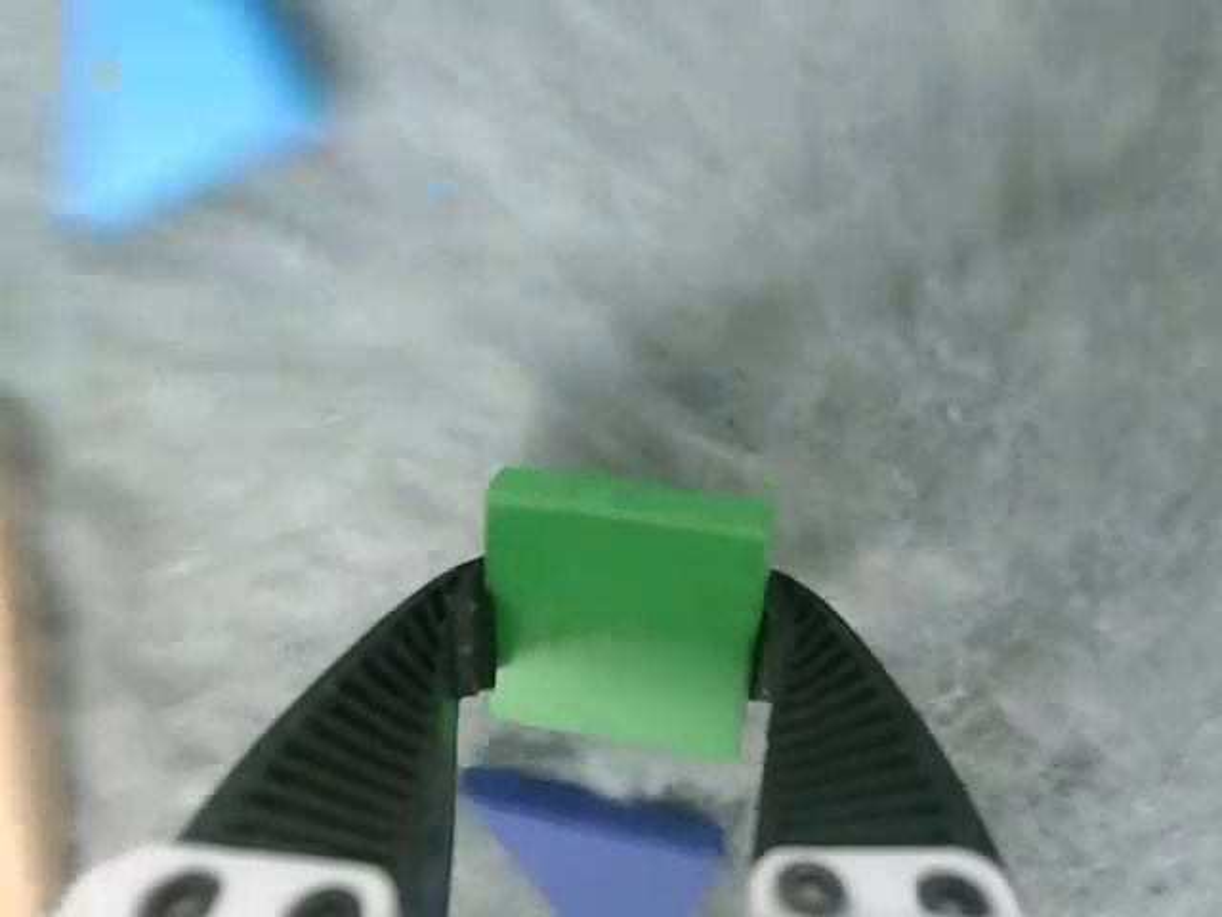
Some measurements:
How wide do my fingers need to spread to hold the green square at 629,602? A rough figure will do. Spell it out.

Thirty-six millimetres

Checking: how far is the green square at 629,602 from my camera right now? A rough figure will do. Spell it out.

One hundred thirteen millimetres

